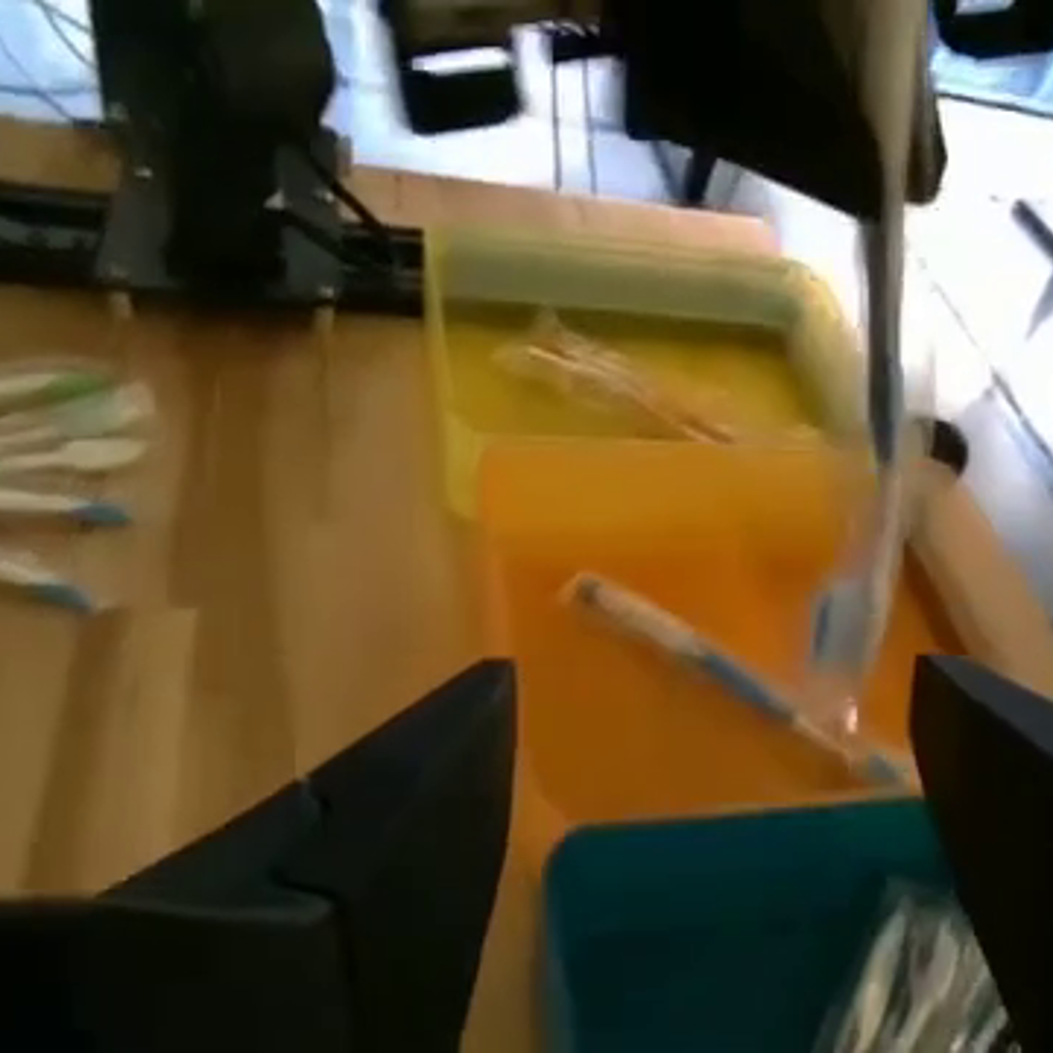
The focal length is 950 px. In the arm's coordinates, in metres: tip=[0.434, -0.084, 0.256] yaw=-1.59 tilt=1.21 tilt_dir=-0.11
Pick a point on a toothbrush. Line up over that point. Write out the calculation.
Toothbrush: at (595, 595)
Going straight down, the gripper lands: below the picture
Error right in the picture ≈ 0.020 m
Error up in the picture ≈ 0.241 m
Picture right, in the arm's axes = (cos(yaw), sin(yaw)) = (cos(-1.59), sin(-1.59)) = (-0.019, -1.000)
Picture up, in the arm's axes = (-sin(yaw), cos(yaw)) = (1.000, -0.019)
Move = error right · picture right + error up · picture up = 0.020 · (-0.019, -1.000) + 0.241 · (1.000, -0.019) = (0.241, -0.025) m
New position = tip + move = (0.434, -0.084) + (0.241, -0.025) = (0.675, -0.109) m
Length of the move = √(0.241² + (-0.025)²) = 0.242 m
Lined up before the move (within 0.02 m)? 0.242 ≥ 0.02, so no
